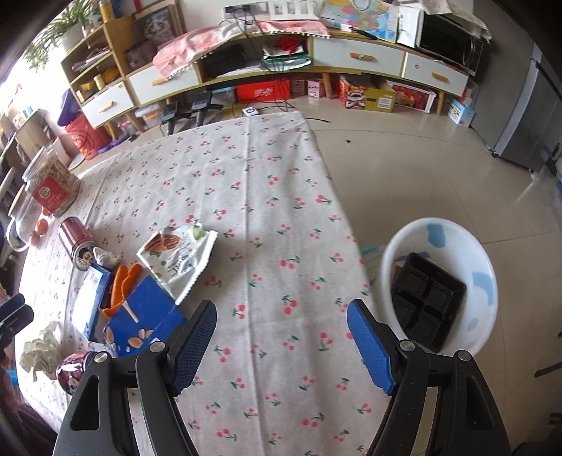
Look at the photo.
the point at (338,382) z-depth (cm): 15.6
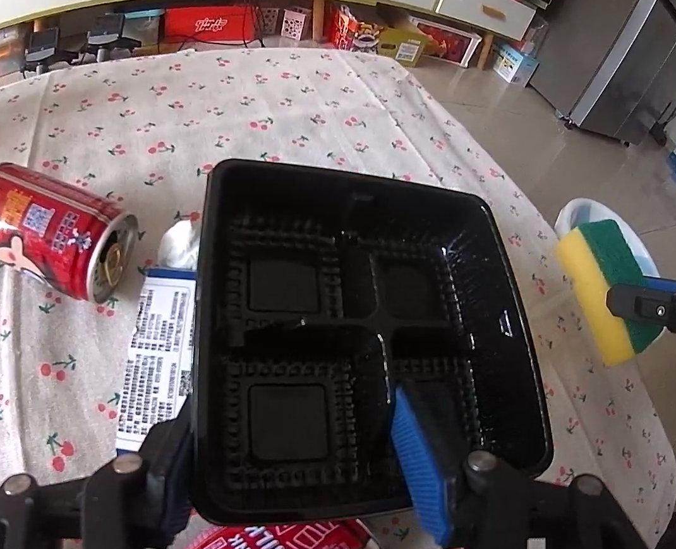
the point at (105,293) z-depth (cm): 16.1
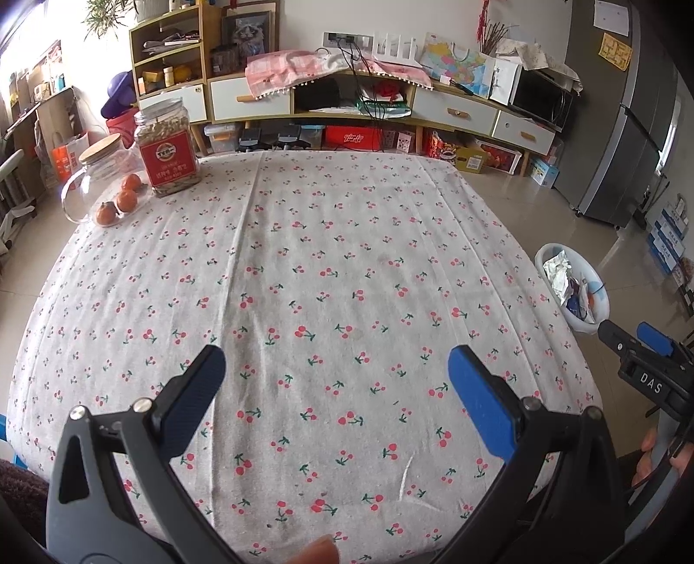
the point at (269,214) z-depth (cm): 33.9
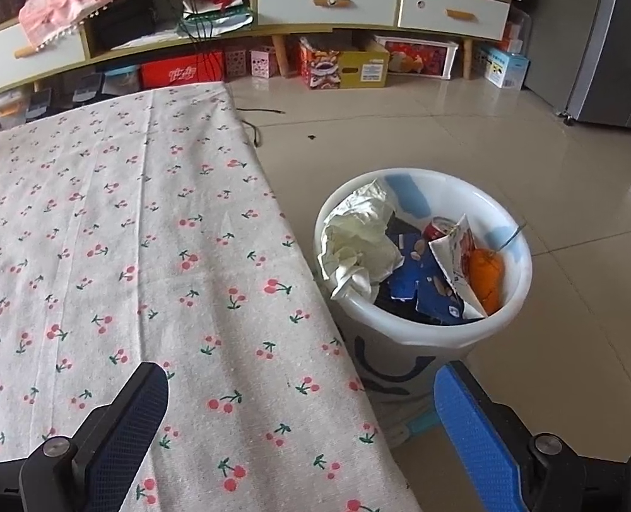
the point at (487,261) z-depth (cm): 32.4
